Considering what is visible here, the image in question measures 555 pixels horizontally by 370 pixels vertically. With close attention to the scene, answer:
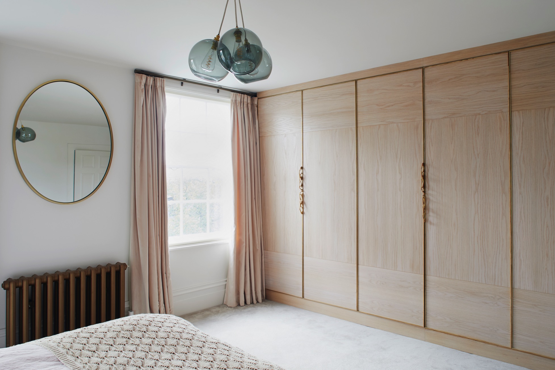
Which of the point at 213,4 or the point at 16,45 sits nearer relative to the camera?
the point at 213,4

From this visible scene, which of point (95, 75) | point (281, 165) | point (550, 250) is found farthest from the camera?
point (281, 165)

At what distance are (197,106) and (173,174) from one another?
866 millimetres

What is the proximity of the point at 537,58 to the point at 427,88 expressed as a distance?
814 millimetres

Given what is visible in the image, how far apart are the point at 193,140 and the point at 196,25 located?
1743mm

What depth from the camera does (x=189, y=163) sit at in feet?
13.4

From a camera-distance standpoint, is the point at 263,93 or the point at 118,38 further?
the point at 263,93

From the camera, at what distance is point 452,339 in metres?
3.06

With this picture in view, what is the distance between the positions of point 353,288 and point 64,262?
278 centimetres

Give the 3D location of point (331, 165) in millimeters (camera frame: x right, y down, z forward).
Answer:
(598, -211, 3863)

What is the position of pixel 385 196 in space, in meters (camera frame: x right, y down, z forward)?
(1.08, 0.11, 3.47)

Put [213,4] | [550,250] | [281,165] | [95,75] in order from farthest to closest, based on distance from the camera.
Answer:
[281,165], [95,75], [550,250], [213,4]

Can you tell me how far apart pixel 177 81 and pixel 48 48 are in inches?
47.7

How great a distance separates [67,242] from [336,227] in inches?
103

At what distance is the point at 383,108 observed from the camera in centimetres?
348

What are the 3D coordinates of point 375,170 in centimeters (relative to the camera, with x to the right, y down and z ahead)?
(100, -15, 354)

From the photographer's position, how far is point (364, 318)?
11.7 ft

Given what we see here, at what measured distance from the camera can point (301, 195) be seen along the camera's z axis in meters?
4.11

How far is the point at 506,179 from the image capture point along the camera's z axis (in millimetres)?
2824

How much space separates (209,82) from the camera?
3982 mm

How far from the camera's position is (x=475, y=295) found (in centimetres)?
294

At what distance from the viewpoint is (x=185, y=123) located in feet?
13.3

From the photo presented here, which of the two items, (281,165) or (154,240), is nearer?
(154,240)
